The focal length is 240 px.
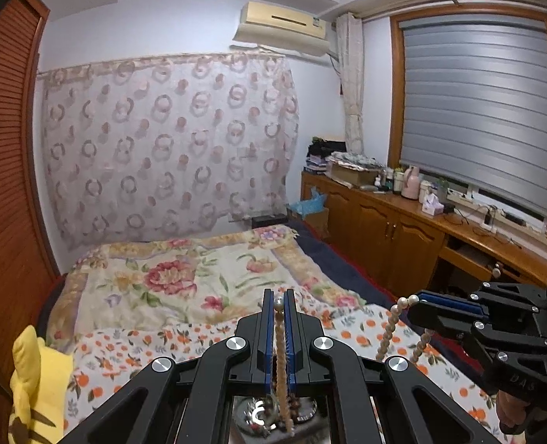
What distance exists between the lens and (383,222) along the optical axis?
60.06 inches

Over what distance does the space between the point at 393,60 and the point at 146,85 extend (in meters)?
2.047

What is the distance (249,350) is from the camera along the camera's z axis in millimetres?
76

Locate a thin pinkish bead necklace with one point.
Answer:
[282, 365]

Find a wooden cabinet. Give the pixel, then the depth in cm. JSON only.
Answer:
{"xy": [396, 237], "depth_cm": 142.5}

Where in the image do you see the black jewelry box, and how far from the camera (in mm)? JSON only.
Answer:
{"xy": [276, 420], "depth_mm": 236}

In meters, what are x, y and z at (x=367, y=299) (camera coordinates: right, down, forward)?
(0.399, 0.325, 0.918)

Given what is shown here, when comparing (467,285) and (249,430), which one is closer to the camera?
(249,430)

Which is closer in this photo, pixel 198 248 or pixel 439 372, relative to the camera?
pixel 439 372

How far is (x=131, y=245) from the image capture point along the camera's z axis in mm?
1210

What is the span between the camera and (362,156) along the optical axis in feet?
6.168

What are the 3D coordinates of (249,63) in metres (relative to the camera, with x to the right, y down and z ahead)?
(-0.212, -1.393, 1.762)

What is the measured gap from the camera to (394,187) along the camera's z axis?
1737 mm

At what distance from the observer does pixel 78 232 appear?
5.166 feet

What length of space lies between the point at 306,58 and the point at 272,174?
1236 millimetres

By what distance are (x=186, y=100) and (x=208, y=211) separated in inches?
39.10

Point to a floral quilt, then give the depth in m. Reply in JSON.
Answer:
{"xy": [186, 276], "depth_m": 1.052}

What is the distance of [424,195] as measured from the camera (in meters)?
1.412

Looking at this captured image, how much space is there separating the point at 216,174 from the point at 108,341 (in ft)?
5.516

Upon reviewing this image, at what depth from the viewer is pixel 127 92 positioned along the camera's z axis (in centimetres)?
143.3

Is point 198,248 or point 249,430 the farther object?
point 198,248

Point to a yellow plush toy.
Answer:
(38,385)
